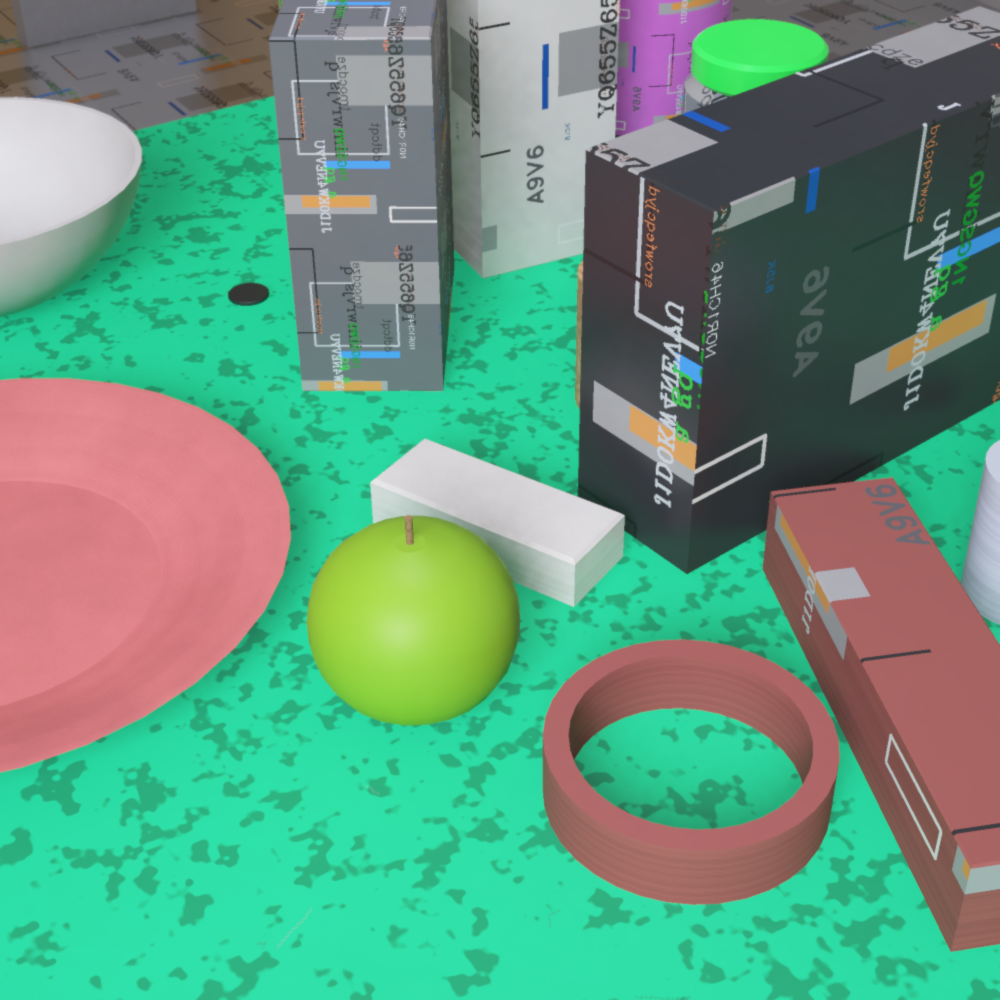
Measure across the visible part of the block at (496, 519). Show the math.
Real span: about 9.5 cm
Edge pixels: (382, 474), (612, 566)
Span in the image = sqrt((612 - 382)^2 + (566 - 474)^2) = 248 px
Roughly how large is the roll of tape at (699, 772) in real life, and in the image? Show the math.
Real span: about 8.9 cm
Edge pixels: (542, 767), (836, 777)
Span in the image = sqrt((836 - 542)^2 + (777 - 767)^2) = 294 px
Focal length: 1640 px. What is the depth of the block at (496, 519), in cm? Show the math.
Depth = focal length * real span / span in the image = 1640 * 9.5 / 248 = 62.8 cm
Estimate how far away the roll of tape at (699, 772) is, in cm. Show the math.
Depth = focal length * real span / span in the image = 1640 * 8.9 / 294 = 49.6 cm
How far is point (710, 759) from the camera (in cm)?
53.7
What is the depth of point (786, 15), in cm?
361.7
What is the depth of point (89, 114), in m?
0.82
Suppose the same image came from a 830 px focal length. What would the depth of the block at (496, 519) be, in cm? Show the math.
Depth = focal length * real span / span in the image = 830 * 9.5 / 248 = 31.8 cm
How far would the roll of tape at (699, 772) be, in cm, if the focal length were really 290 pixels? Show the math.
Depth = focal length * real span / span in the image = 290 * 8.9 / 294 = 8.8 cm
